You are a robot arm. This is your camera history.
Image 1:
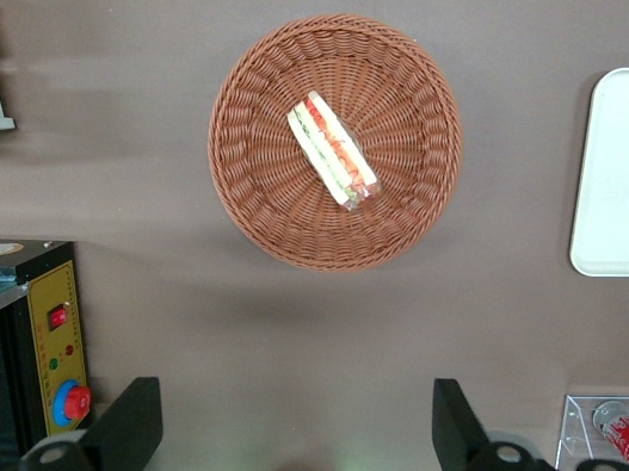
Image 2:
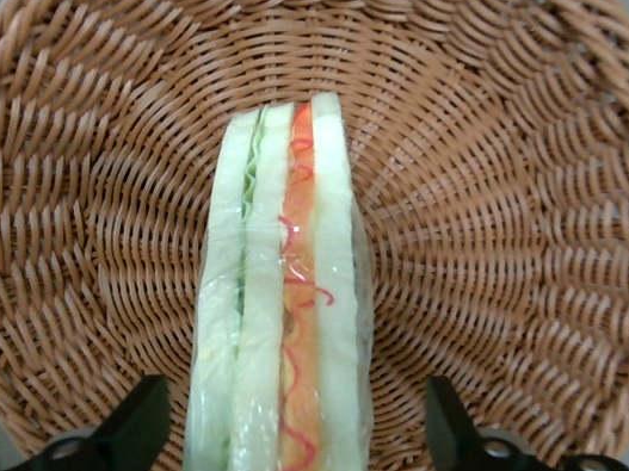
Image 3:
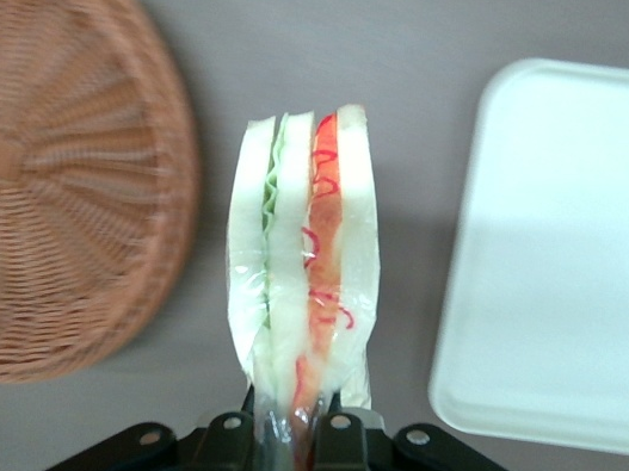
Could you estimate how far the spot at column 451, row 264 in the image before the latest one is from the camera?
~21.0 centimetres
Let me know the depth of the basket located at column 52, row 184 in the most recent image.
~32.4 centimetres
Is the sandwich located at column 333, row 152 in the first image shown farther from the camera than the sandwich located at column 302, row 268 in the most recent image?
Yes
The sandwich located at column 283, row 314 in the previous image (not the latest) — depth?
~13.8 centimetres
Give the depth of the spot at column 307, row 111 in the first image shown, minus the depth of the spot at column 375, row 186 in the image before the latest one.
32.4 centimetres
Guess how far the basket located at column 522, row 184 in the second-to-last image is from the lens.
~20.3 centimetres
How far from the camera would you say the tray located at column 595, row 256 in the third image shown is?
~31.2 centimetres
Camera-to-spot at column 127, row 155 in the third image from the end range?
~60.5 centimetres
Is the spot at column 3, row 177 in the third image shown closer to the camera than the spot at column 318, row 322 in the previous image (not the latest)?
No
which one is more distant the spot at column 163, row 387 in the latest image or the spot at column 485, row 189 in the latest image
The spot at column 163, row 387 in the latest image
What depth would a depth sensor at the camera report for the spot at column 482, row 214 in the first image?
~59.9 centimetres
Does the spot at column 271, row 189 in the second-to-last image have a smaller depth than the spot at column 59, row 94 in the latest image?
Yes
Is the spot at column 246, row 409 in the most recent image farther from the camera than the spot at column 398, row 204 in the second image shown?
No
